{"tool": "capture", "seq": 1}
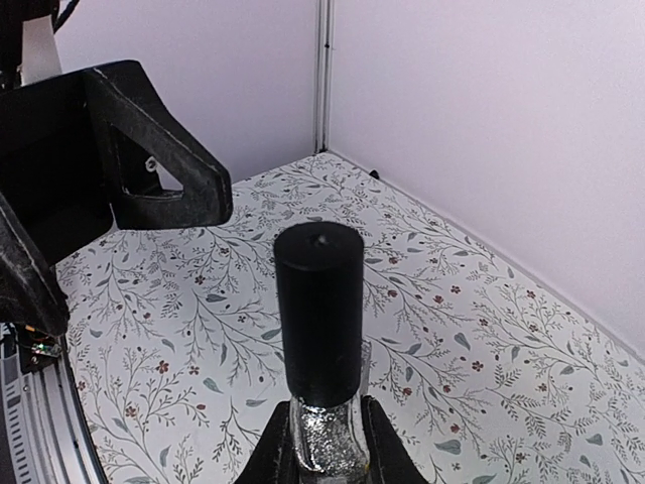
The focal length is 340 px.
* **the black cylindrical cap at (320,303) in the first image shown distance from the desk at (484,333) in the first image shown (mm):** 489
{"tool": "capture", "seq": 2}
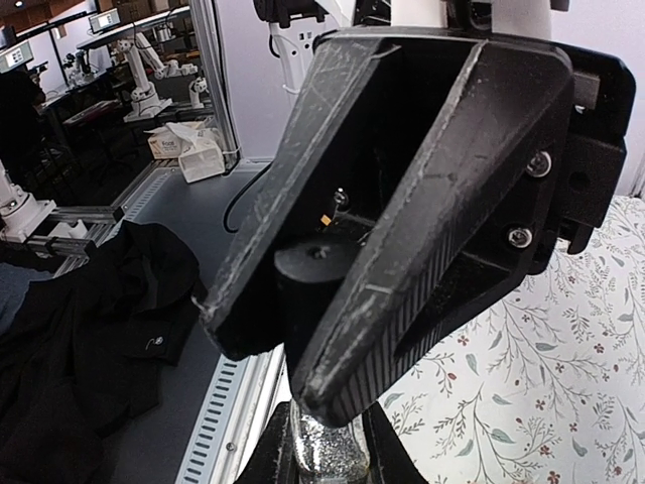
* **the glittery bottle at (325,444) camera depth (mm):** 70
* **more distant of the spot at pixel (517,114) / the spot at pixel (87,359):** spot at pixel (87,359)
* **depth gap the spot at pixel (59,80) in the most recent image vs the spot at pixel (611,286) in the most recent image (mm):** 2245
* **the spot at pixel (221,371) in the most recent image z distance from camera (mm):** 400
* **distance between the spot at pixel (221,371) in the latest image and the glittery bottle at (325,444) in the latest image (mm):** 374
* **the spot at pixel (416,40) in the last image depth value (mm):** 73
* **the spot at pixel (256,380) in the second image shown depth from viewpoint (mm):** 389
